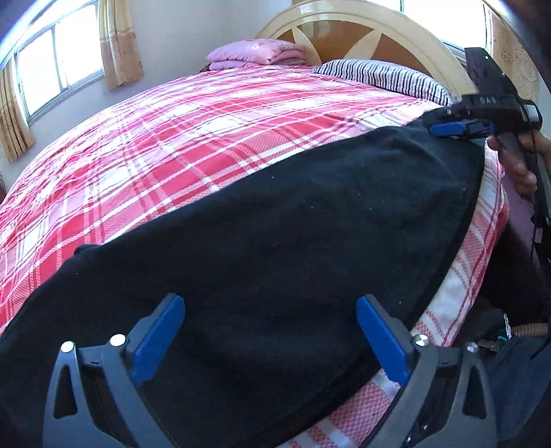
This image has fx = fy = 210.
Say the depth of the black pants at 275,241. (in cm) around 13.1 cm
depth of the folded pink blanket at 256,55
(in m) around 0.852 m
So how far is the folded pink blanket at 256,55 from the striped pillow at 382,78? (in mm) around 707 mm
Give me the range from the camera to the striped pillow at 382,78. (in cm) around 54.7 cm
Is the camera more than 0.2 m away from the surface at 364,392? nope
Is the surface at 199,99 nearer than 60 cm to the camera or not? yep
